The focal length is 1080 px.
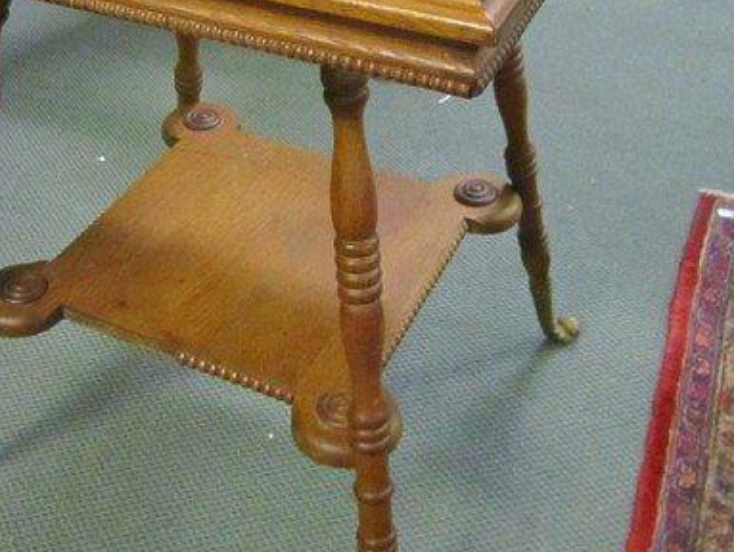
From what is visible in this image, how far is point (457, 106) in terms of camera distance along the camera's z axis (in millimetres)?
1886

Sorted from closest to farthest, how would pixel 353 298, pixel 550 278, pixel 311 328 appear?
pixel 353 298 < pixel 311 328 < pixel 550 278

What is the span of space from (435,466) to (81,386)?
450mm

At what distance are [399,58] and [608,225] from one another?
104 centimetres

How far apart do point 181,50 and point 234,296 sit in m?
0.45

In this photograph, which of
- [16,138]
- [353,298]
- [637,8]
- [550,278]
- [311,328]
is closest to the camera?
[353,298]

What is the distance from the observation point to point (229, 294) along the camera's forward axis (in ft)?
3.63

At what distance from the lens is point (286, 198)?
4.12 feet

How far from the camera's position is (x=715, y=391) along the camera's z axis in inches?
53.4

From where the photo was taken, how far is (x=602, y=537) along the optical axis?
47.7 inches

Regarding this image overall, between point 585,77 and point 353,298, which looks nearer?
point 353,298

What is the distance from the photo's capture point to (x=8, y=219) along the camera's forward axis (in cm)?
159

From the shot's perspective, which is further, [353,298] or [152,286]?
[152,286]

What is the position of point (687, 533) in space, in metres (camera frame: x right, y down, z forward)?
(0.34, 0.27, 1.20)

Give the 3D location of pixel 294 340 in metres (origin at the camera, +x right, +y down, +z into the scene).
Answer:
(-0.07, 0.06, 1.06)

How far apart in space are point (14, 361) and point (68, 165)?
17.5 inches

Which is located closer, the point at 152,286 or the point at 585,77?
the point at 152,286

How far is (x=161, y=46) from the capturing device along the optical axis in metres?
2.04

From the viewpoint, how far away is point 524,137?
46.2 inches

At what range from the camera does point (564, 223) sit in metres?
1.63

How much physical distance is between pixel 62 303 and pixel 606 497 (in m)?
0.64

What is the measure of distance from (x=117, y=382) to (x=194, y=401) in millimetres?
104

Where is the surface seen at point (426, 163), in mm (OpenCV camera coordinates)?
(95, -182, 1740)
